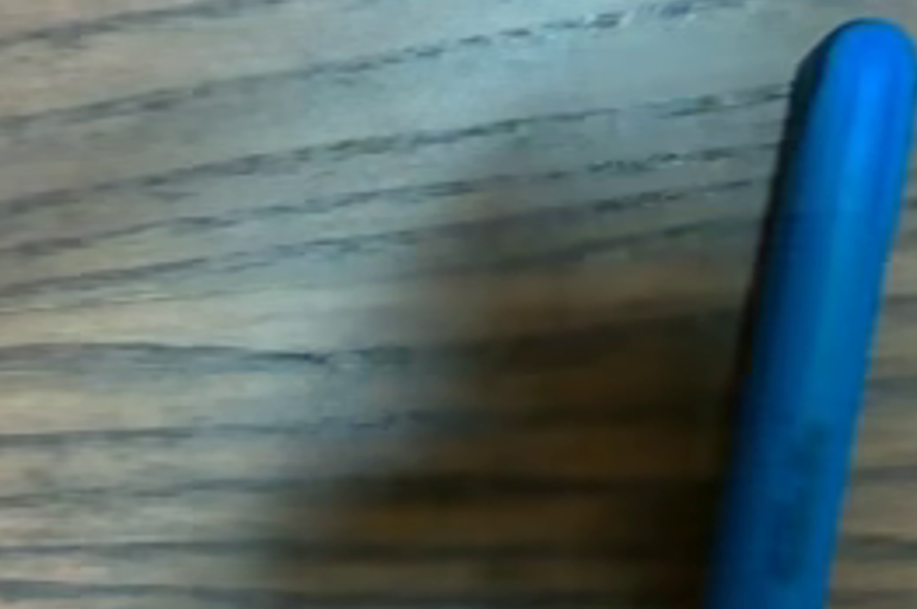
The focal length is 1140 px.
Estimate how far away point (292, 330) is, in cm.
11.9
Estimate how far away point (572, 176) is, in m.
0.117
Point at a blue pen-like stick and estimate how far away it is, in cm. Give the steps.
Position in the image: (845, 173)
Opposite edges: (730, 483), (837, 504)
Apparent size = √((837 − 730)² + (504 − 483)²) = 109 px
Real size ≈ 1.0 cm
Distance = focal length × real size ÷ apparent size = 1140 × 1.0 ÷ 109 = 10.5 cm
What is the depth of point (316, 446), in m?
0.120
